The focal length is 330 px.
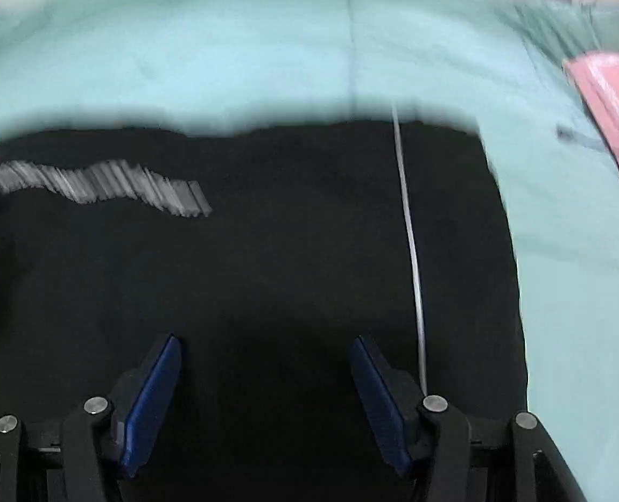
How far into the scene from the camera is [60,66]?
0.398 meters

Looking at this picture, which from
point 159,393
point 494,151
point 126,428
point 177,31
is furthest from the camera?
point 177,31

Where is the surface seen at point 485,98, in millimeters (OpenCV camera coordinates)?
(242, -201, 367)

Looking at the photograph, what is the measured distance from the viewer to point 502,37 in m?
0.471

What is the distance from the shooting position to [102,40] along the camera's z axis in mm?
438

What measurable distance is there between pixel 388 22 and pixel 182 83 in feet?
1.197

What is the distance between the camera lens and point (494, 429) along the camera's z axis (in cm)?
7.1

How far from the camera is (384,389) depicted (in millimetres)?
87

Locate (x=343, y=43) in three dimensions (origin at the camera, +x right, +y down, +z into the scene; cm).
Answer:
(5.8, -30.4, 41.9)

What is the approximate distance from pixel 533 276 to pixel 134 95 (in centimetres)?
47.0

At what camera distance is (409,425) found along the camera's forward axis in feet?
0.237

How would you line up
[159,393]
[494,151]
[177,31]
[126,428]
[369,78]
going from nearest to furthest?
1. [126,428]
2. [159,393]
3. [494,151]
4. [369,78]
5. [177,31]

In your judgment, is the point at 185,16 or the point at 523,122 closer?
the point at 523,122

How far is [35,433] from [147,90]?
407mm

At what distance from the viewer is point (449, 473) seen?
0.054 meters

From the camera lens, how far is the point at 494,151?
12.31 inches

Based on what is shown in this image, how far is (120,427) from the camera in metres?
0.062

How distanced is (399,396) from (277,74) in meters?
0.384

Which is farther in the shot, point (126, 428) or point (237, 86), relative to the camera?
point (237, 86)

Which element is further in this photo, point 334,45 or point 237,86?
point 334,45

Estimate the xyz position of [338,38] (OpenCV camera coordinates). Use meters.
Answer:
(0.053, -0.318, 0.426)

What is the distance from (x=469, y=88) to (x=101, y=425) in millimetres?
491

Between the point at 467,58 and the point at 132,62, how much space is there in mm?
516
